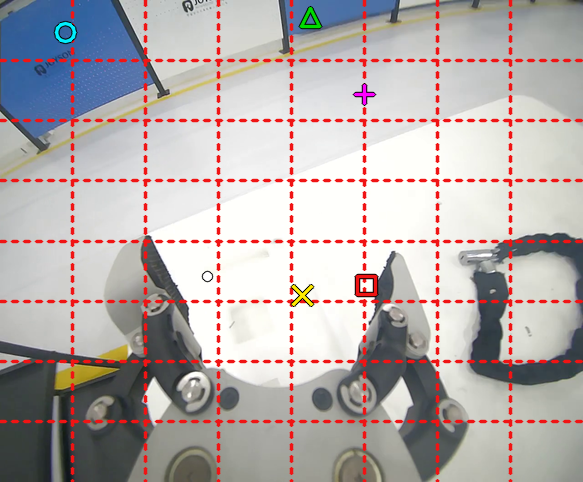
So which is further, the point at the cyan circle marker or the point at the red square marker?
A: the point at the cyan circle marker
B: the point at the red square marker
A
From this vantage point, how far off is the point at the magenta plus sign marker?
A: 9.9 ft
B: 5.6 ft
B
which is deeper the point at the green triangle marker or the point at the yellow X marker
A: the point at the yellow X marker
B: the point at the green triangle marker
B
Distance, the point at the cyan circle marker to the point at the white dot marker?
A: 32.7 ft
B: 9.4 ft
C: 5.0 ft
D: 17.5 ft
B
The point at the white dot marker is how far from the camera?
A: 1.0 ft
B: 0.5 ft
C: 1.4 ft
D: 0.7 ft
A
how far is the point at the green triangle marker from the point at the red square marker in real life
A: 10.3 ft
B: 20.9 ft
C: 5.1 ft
A
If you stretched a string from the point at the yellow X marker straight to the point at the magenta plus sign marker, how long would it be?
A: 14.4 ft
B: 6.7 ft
B
